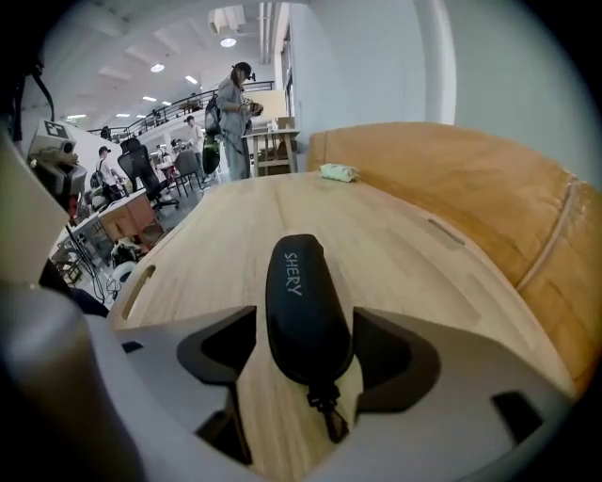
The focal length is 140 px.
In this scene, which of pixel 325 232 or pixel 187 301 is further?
pixel 325 232

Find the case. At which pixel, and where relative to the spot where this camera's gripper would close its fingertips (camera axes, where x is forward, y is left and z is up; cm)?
[304,292], offset (0.8, -1.0, 0.6)

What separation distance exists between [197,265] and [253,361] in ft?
0.618

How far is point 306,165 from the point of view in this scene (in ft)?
4.506

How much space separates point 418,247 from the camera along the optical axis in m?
0.228

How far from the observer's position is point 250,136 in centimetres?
117.2

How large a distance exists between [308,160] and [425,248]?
1.328m

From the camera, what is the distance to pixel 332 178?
1.975 ft

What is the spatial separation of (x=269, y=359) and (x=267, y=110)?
343.0 centimetres

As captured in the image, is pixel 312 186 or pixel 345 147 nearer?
pixel 312 186

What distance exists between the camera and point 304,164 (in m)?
1.409

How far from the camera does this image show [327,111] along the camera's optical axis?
0.901m

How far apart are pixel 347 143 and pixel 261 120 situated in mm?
2622

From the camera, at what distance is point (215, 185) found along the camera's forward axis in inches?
26.05

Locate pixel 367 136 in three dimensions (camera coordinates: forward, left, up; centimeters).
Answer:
(52.8, -30.5, 45.7)

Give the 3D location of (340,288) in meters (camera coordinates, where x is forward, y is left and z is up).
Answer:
(0.177, -0.054, -0.069)

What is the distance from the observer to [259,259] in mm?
226

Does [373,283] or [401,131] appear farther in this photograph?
[401,131]
